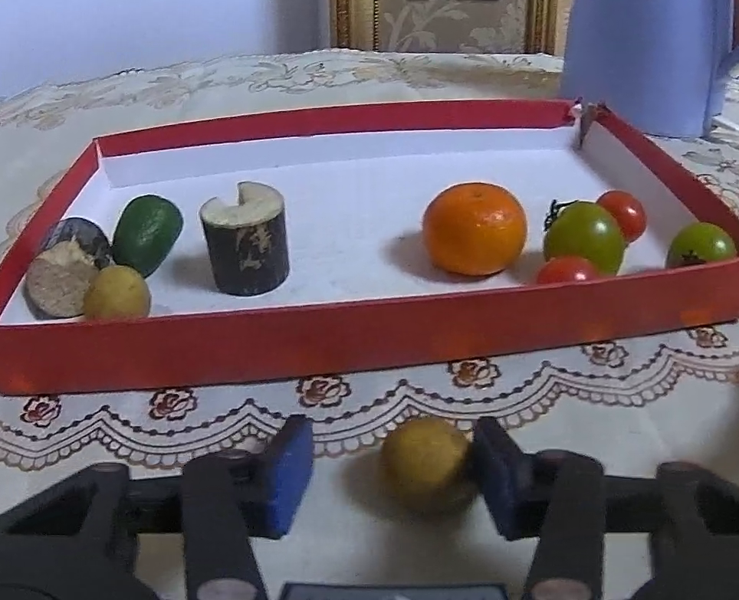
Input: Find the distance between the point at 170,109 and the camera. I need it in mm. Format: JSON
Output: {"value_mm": 450}
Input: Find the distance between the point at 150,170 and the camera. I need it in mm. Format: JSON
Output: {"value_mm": 318}
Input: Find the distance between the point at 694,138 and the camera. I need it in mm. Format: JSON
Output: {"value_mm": 408}
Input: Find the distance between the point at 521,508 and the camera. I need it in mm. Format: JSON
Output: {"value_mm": 97}
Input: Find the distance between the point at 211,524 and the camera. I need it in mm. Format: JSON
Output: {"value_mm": 78}
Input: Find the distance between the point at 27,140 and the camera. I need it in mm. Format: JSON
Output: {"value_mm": 425}
